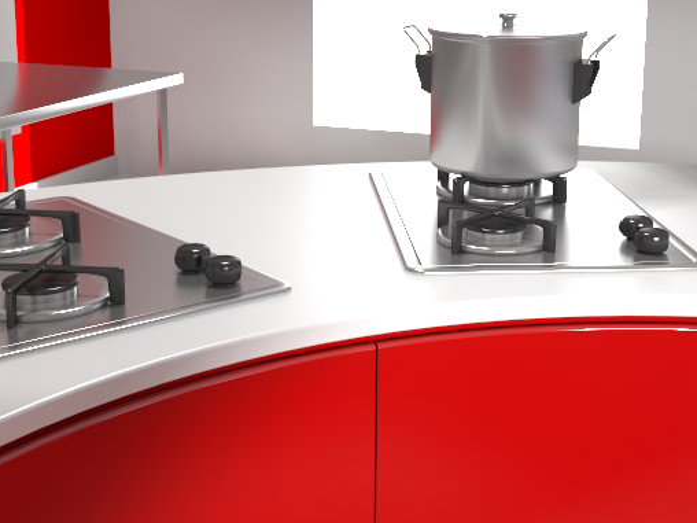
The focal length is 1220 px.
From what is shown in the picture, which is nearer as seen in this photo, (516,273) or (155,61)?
(516,273)

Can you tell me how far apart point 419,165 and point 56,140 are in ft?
12.6

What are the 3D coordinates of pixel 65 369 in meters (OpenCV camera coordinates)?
(-0.21, 0.08, 0.92)

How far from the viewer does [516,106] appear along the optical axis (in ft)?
4.45

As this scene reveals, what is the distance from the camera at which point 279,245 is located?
1256 millimetres

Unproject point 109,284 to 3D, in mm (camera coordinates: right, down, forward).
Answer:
(-204, 19, 1051)

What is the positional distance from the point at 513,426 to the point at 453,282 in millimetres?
142

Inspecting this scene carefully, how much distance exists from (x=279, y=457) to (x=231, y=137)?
447cm

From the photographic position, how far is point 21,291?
1029 mm

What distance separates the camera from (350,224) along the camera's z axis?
52.7 inches

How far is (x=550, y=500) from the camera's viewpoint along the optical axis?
45.3 inches

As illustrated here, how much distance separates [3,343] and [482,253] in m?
0.47

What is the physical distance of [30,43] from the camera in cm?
497

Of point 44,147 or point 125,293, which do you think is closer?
point 125,293

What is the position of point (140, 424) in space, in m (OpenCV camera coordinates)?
(-0.16, 0.12, 0.94)

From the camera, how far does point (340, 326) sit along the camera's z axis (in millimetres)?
1037

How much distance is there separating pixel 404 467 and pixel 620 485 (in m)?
0.21

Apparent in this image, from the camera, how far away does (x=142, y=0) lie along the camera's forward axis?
5408mm

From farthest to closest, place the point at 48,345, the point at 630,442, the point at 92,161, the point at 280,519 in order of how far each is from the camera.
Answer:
the point at 92,161, the point at 630,442, the point at 280,519, the point at 48,345

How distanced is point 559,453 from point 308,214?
412mm

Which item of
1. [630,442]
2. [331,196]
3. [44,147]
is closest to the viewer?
[630,442]

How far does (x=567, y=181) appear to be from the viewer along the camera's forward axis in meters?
1.41

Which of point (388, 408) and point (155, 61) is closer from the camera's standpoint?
point (388, 408)
